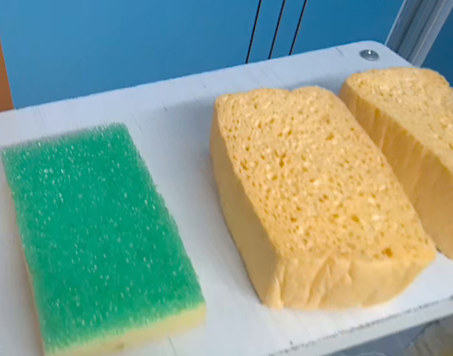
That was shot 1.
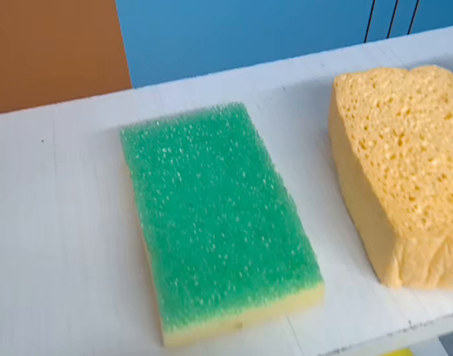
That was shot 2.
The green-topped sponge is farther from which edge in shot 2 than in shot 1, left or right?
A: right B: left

B

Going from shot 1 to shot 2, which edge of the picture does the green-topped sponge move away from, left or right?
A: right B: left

B

